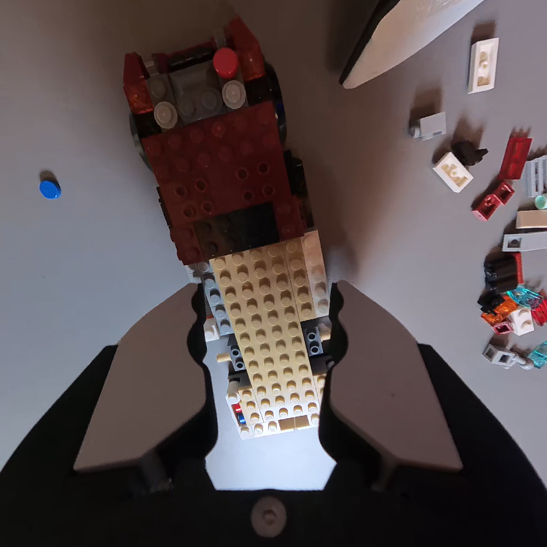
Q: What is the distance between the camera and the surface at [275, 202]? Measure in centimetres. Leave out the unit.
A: 12.1
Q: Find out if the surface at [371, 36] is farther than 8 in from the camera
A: No
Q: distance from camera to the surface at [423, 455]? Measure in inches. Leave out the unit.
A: 2.3
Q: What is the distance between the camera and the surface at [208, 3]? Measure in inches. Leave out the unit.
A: 4.9
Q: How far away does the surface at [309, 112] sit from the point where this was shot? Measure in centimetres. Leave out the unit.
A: 13.6
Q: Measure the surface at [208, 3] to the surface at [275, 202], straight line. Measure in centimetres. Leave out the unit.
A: 7.8
